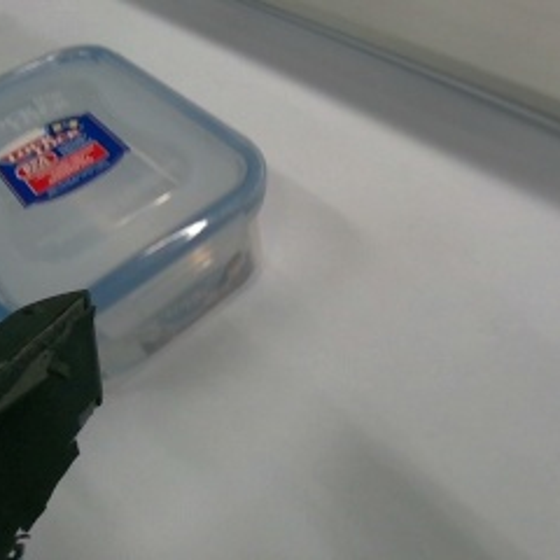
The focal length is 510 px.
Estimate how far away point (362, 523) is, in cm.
14.3
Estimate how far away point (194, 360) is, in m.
0.176
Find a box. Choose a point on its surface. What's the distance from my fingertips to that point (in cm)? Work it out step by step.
Where the fingertips would meet: pixel (333, 309), depth: about 11.2 cm
Box: pixel (75, 194), depth: about 15.1 cm
Forward = object depth - fingertip depth = 15.1 - 11.2 = 3.9 cm
Right of the fingertips: about -7.4 cm
Down from the fingertips: about -3.2 cm
Total distance = sqrt(forward^2 + right^2 + down^2) = sqrt(3.9^2 + (-7.4)^2 + (-3.2)^2) = 9.0 cm
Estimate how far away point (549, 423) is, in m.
0.156
